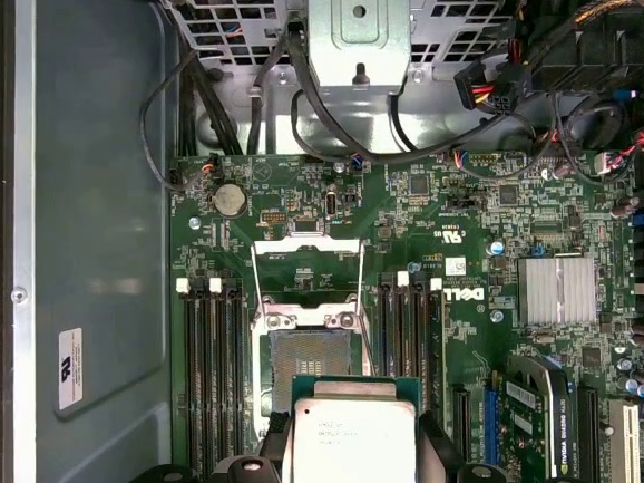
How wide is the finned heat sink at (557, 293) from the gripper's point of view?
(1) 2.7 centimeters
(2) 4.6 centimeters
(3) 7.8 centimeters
2
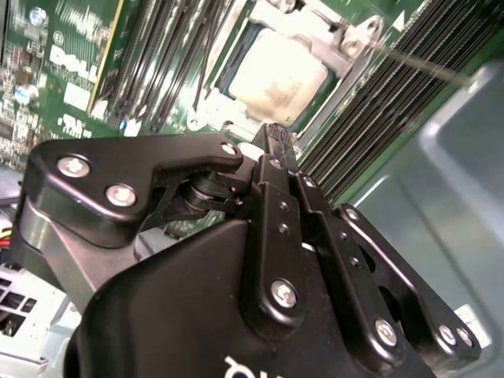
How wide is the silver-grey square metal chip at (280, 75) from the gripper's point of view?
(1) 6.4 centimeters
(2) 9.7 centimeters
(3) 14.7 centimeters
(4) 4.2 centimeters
4
